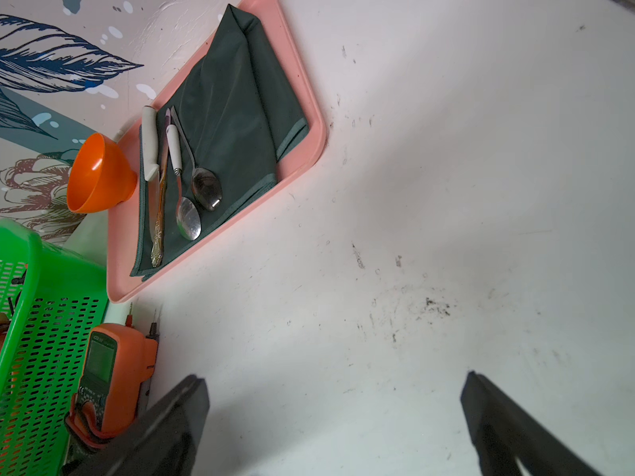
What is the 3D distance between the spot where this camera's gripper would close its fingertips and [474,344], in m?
0.114

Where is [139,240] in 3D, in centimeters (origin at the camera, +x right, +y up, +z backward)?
(-24.0, -0.4, -37.7)

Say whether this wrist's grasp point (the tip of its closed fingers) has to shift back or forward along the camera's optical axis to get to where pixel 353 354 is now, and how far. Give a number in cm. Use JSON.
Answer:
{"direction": "forward", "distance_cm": 10.7}

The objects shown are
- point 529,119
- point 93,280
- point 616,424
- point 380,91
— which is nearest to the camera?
point 616,424

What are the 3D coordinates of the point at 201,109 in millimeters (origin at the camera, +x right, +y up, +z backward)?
(-153, 159, -363)

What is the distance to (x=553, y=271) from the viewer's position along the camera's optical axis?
0.147 meters

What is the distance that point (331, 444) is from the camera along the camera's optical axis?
0.653ft

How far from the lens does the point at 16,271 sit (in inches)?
19.06

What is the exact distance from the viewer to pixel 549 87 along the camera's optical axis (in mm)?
164

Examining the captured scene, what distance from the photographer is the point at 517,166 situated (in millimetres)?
166

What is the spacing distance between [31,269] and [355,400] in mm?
383

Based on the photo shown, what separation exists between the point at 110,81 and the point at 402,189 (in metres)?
0.491

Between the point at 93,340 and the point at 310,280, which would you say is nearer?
the point at 310,280

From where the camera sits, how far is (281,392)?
230mm

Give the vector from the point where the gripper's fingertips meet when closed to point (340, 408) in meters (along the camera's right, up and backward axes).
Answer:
(0.012, -0.069, -0.104)

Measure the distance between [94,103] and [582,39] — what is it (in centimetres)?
60.6

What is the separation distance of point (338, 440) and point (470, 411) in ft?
0.467

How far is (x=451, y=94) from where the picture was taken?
0.198 m

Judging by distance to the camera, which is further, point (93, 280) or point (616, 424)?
point (93, 280)

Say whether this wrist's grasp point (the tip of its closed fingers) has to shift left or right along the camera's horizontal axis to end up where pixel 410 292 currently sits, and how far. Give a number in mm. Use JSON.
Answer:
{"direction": "right", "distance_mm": 61}

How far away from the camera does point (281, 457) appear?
21.8cm

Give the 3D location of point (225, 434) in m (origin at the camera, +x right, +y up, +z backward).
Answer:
(-0.084, -0.169, -0.254)

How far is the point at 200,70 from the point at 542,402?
0.471m

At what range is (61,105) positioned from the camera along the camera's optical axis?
437 mm

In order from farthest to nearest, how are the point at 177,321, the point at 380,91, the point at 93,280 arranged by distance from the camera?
1. the point at 93,280
2. the point at 177,321
3. the point at 380,91

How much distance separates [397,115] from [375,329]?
0.531 ft

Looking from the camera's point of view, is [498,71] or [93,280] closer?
[498,71]
